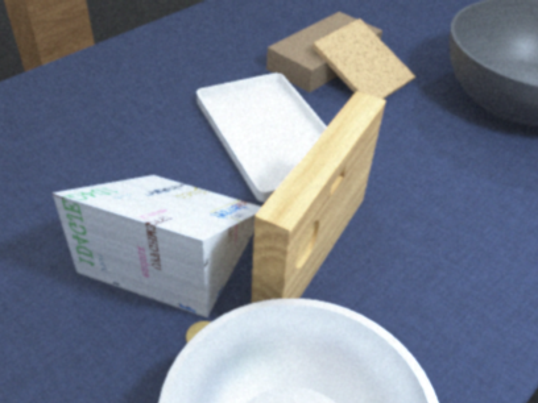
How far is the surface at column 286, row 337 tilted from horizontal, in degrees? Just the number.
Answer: 56
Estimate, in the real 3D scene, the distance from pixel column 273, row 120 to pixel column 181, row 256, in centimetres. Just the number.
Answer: 24.2
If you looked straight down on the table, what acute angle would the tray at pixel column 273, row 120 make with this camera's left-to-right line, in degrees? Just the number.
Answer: 66
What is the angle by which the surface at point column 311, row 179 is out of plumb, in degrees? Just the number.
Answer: 90
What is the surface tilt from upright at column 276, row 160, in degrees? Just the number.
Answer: 90
